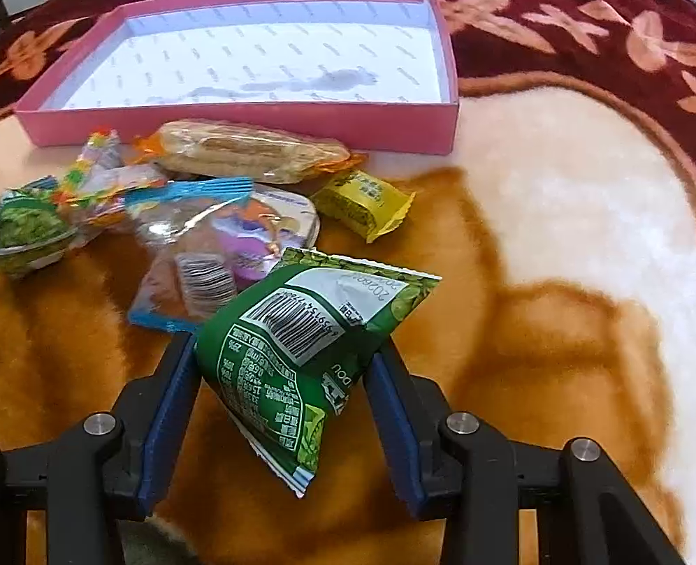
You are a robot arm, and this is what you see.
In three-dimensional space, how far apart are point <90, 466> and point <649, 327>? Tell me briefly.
approx 0.205 metres
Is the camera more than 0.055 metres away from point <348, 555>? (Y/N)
Y.
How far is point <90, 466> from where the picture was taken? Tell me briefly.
Approximately 0.060 metres.
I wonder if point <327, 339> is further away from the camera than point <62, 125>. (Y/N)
N.
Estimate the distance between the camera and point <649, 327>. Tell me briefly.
Around 0.159 metres.
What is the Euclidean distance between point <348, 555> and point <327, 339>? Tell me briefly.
Just about 0.076 metres.
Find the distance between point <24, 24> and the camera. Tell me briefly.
Close to 0.416 metres.
